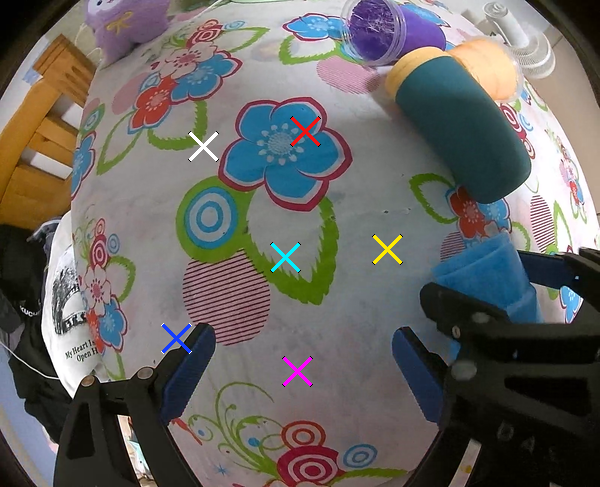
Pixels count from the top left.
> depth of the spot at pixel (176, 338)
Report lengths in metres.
0.133
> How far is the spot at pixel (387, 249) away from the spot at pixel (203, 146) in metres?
0.146
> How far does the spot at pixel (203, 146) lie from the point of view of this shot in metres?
0.143
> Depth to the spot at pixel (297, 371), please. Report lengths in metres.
0.130
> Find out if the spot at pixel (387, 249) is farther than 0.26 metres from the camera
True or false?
False.
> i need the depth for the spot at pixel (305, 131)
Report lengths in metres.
0.141
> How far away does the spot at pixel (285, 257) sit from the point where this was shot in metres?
0.135
